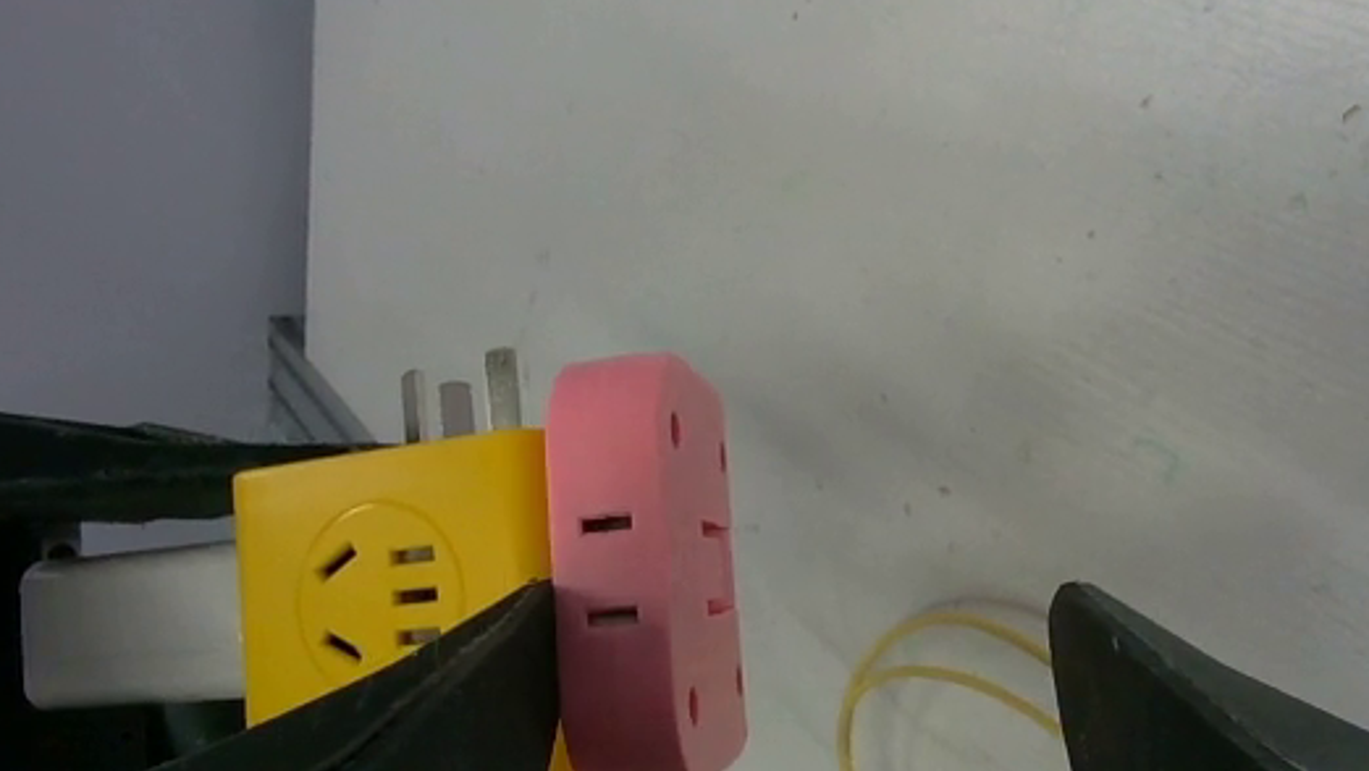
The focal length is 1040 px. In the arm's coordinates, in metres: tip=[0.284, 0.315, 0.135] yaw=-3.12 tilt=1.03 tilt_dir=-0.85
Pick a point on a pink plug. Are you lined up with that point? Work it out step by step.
Pink plug: pixel (635, 452)
Where the gripper would land if lowered vertically: (1205, 505)
Gap right in the picture ~ -0.016 m
Gap up in the picture ~ 0.022 m
Picture right, in the arm's axes = (cos(yaw), sin(yaw)) = (cos(-3.12), sin(-3.12)) = (-1.000, -0.022)
Picture up, in the arm's axes = (-sin(yaw), cos(yaw)) = (0.022, -1.000)
Move = gap right * picture right + gap up * picture up = -0.016 * (-1.000, -0.022) + 0.022 * (0.022, -1.000) = (0.016, -0.022) m
New position = tip + move = (0.284, 0.315) + (0.016, -0.022) = (0.300, 0.293) m
Length of the move = sqrt(0.016**2 + (-0.022)**2) = 0.027 m
Lined up (within 0.02 m)? 0.027 >= 0.02, so no
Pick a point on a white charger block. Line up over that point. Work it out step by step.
White charger block: pixel (142, 625)
Where the gripper would land if lowered vertically: (1205, 505)
Gap right in the picture ~ -0.097 m
Gap up in the picture ~ -0.011 m
Picture right, in the arm's axes = (cos(yaw), sin(yaw)) = (cos(-3.12), sin(-3.12)) = (-1.000, -0.022)
Picture up, in the arm's axes = (-sin(yaw), cos(yaw)) = (0.022, -1.000)
Move = gap right * picture right + gap up * picture up = -0.097 * (-1.000, -0.022) + (-0.011) * (0.022, -1.000) = (0.097, 0.013) m
New position = tip + move = (0.284, 0.315) + (0.097, 0.013) = (0.381, 0.328) m
Length of the move = sqrt(0.097**2 + 0.013**2) = 0.098 m
Lined up to begin with (within 0.02 m)? 0.098 >= 0.02, so no
